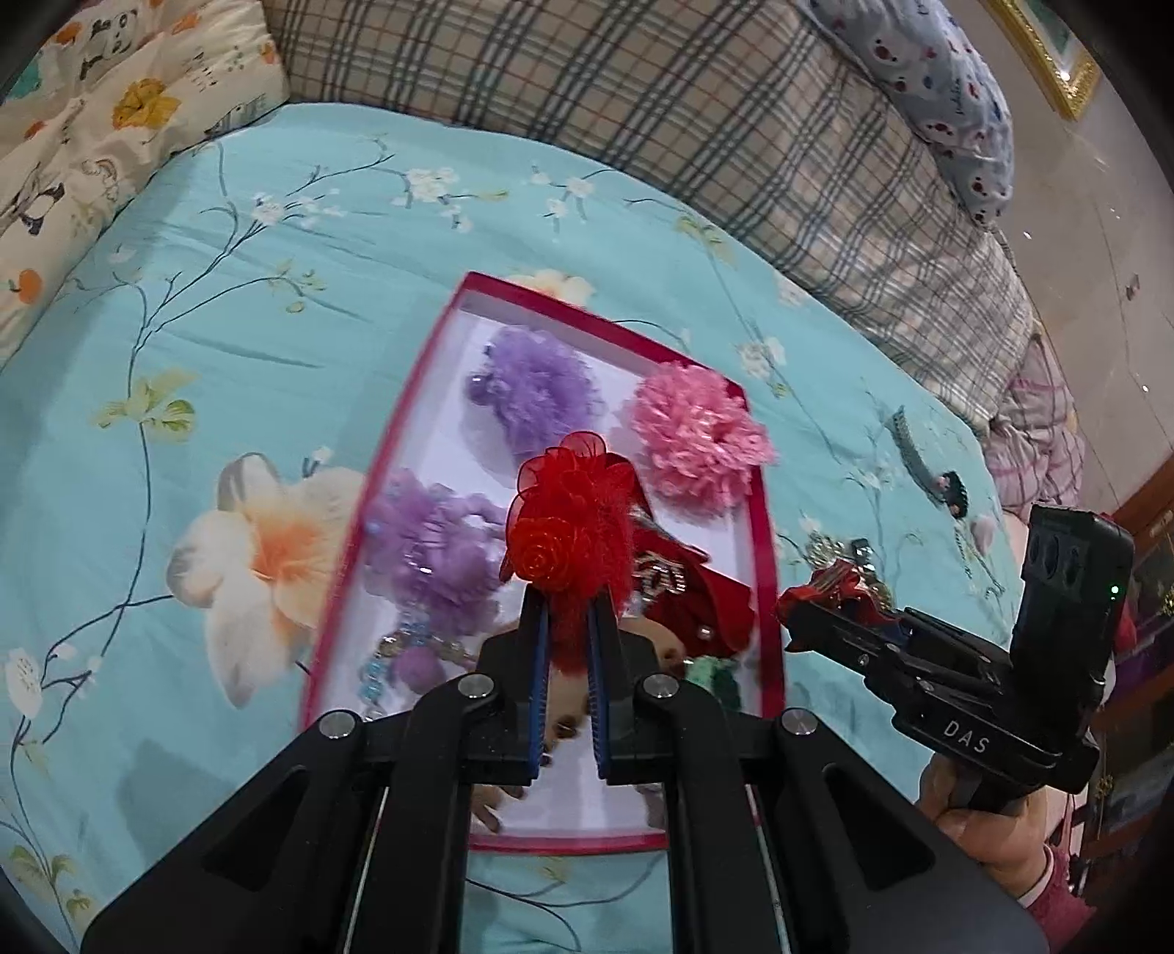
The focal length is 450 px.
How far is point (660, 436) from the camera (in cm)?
24.5
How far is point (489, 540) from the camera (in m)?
0.180
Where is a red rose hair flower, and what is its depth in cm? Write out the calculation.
Position in the image: (569, 525)
Endpoints: (507, 548), (632, 554)
Span in the image = √((632 - 507)² + (554 - 548)²) = 125 px
Actual span ≈ 3.4 cm
Depth = focal length × actual span / span in the image = 450 × 3.4 / 125 = 12.2 cm
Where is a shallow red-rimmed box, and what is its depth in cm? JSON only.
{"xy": [438, 435], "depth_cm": 21.9}
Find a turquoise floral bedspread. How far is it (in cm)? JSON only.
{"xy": [197, 402], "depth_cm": 16.8}
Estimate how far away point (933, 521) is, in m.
0.384
